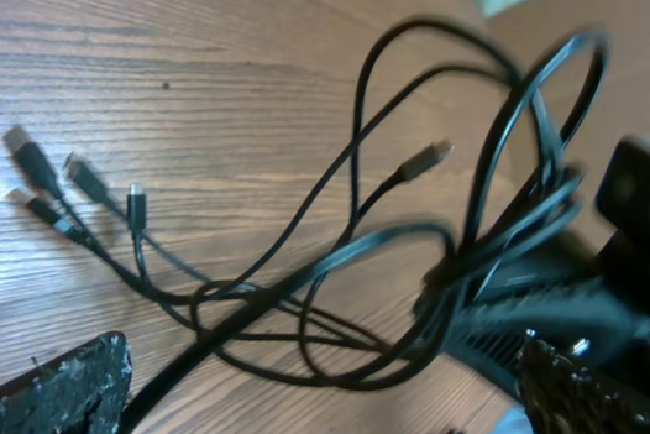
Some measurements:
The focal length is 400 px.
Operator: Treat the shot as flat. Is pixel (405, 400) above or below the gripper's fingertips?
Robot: below
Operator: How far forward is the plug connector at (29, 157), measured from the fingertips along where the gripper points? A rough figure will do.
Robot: 17 cm
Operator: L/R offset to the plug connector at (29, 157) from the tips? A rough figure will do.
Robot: left: 19 cm
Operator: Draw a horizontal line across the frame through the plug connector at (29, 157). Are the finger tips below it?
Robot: yes
